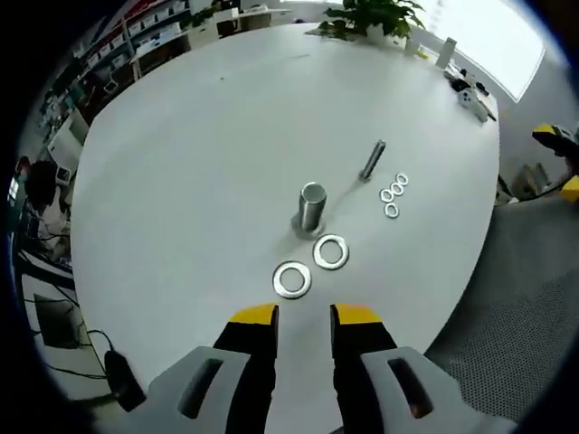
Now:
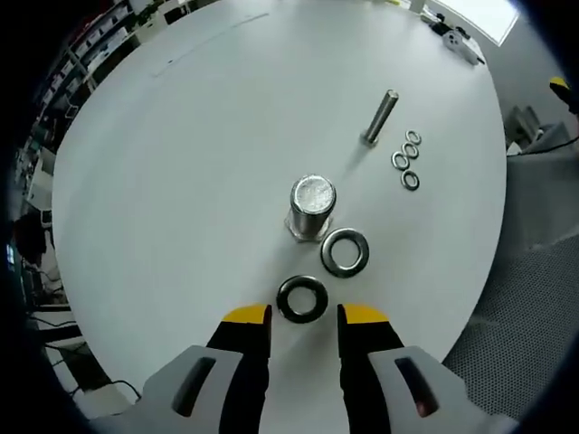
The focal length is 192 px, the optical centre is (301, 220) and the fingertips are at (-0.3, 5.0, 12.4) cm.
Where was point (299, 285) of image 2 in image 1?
[291, 269]
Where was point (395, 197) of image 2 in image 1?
[378, 222]
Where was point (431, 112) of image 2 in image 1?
[425, 162]
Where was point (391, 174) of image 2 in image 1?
[377, 205]
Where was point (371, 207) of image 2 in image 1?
[356, 225]
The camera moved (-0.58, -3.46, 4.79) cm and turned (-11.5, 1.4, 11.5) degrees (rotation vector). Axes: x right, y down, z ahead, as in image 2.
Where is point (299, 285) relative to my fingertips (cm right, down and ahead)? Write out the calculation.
In image 1: (291, 269)
Lens distortion: small
Corrected for the turn = (291, 269) rotated by (11.5, -1.4, -11.5) degrees = (293, 231)
Parallax in y = 231 − 285 = -54 px
Pixels from centre = 231 − 220 = 11 px
Depth = (focal length × move down − pixels from centre × move ahead) ÷ parallax = (192 × (-3.46) − 11 × 4.79) ÷ (-54) = (-664.32 − 52.69) ÷ (-54) = -717.01 ÷ (-54) = 13.3 cm
Right of the camera ≈ -0.1 cm
Down from the camera ≈ 4.7 cm
Offset = (right, down, depth) − fingertips = (-0.1, 4.7, 13.3) − (-0.3, 5.0, 12.4) = (0.2, -0.3, 0.9) cm
Would the fingertips close on that exact spot? maybe
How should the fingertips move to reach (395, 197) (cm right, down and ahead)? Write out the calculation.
In image 1: (378, 222)
Lens distortion: small
Corrected for the turn = (378, 222) rotated by (11.5, -1.4, -11.5) degrees = (369, 168)
Parallax in y = 168 − 197 = -29 px
Pixels from centre = 168 − 220 = -52 px
Depth = (focal length × move down − pixels from centre × move ahead) ÷ parallax = (192 × (-3.46) − (-52) × 4.79) ÷ (-29) = (-664.32 − (-249.08)) ÷ (-29) = -415.24 ÷ (-29) = 14.3 cm
Right of the camera ≈ 7.7 cm
Down from the camera ≈ -1.9 cm
Offset = (right, down, depth) − fingertips = (7.7, -1.9, 14.3) − (-0.3, 5.0, 12.4) = (8.0, -6.9, 1.9) cm
Would the fingertips close on that exact spot? no
